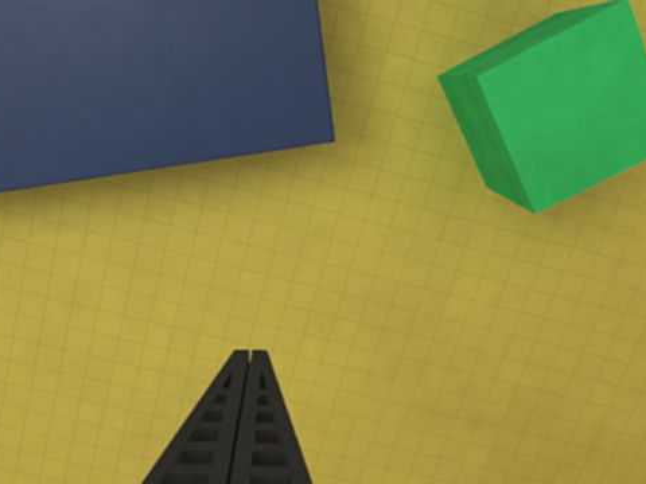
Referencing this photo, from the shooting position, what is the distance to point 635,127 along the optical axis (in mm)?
225

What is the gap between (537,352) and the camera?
307 millimetres

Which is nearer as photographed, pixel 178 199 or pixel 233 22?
pixel 233 22

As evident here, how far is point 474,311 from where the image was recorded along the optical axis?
0.30 m

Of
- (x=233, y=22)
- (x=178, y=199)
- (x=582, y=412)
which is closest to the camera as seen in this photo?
(x=233, y=22)

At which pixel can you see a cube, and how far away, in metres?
(560, 105), 0.221 metres

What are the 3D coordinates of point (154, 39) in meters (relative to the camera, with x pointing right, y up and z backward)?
(-0.061, 0.073, -0.221)

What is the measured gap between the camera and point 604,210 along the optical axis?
0.29 m

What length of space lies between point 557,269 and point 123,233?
201 millimetres

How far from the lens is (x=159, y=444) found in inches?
12.04

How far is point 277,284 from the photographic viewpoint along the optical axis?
0.29 meters

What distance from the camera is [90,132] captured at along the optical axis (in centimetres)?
22.7

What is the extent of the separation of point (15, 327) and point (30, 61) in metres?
0.13

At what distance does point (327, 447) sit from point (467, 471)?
2.87 inches

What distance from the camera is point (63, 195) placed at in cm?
27.0

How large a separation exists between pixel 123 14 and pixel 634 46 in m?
0.18

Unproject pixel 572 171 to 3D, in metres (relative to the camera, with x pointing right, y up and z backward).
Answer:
(0.089, 0.025, -0.228)
